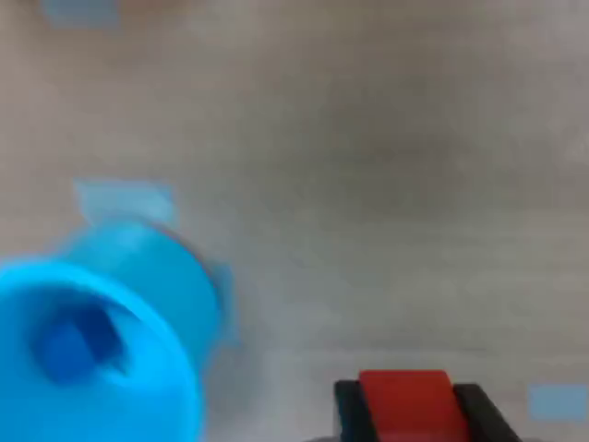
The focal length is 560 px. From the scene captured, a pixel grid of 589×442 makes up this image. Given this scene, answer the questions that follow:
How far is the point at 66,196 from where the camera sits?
10.40 inches

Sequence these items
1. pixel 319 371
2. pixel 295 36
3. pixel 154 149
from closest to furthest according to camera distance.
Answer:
pixel 295 36, pixel 154 149, pixel 319 371

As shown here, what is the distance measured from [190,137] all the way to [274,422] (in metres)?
0.15

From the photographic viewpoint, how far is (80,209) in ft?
0.87

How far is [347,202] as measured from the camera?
0.831ft

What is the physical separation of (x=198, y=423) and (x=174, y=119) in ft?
0.41

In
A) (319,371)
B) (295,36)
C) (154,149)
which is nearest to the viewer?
(295,36)

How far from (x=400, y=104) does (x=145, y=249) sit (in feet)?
0.40

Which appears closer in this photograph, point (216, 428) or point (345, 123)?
point (345, 123)

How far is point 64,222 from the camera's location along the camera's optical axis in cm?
26.9

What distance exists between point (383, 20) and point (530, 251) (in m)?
0.12

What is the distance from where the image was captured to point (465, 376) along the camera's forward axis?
27.6 centimetres

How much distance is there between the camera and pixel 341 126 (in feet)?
0.80

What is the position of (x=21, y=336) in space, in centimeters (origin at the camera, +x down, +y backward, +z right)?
(5.1, -25.2, -12.1)

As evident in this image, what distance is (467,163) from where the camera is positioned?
9.56 inches

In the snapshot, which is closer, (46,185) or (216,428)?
(46,185)

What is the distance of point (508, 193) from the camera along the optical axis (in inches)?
9.67

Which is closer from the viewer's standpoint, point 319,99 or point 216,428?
point 319,99

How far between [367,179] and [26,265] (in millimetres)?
139

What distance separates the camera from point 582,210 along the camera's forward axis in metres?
0.24

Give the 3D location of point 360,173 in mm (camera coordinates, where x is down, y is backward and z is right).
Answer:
(-21, -248, 29)

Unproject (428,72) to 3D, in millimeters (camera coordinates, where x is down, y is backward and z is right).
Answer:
(-61, -232, 55)

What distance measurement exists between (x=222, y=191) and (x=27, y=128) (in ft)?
0.30
